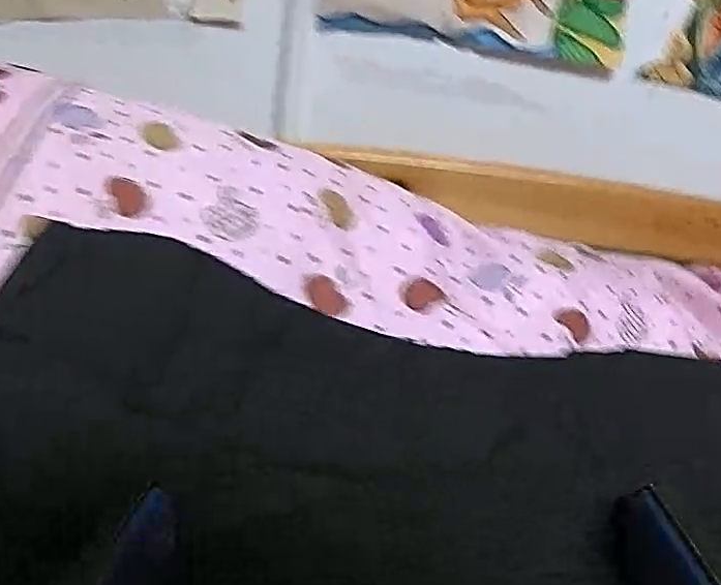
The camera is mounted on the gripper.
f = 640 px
Prompt: How far back from the lens is the point at <93, 178> in mm? Digits only.
Response: 232

Prompt: Calculate the distance from the point at <673, 567> to the point at <607, 503>. I need it in mm. Digits only.
Response: 34

Prompt: Compute the depth of the point at <417, 106> in camera coordinates. I need it in mm. Digits only.
Response: 522

